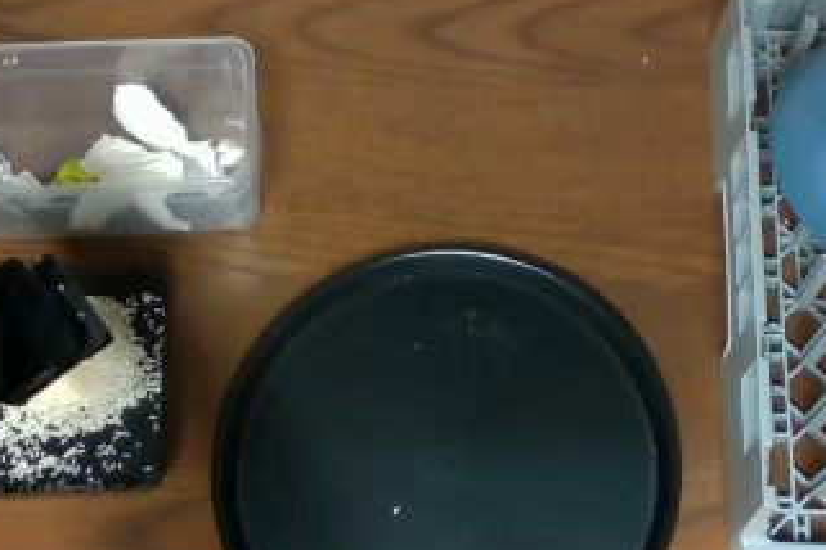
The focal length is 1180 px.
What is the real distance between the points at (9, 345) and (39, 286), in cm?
4.3
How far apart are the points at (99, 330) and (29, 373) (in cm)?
4.7
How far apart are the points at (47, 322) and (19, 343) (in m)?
0.020
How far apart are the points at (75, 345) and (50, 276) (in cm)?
5.9
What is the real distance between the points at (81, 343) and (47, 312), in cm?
2.5
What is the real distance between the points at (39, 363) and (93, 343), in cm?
3.4
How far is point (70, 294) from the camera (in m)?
0.692
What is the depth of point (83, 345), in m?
0.678
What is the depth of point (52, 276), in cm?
70.1
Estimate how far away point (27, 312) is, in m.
0.672
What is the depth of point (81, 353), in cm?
68.8
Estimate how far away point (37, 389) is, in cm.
68.3
